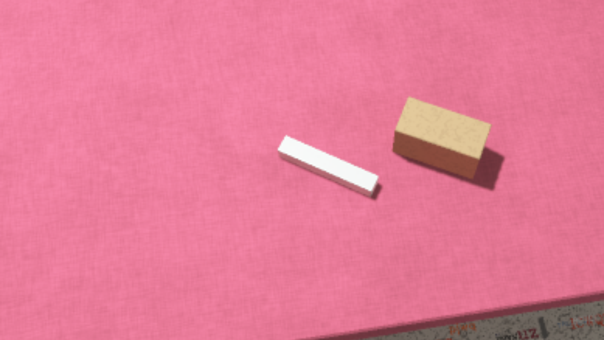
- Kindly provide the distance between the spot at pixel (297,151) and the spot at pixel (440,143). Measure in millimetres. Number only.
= 127
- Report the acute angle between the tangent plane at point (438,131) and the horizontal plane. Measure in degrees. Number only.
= 0
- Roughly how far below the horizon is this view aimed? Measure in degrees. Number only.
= 65
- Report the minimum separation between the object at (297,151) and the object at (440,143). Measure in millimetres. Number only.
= 33
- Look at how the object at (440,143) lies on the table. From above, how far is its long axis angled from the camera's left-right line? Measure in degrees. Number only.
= 22
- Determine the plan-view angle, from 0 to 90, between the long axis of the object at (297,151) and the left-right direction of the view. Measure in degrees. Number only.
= 27
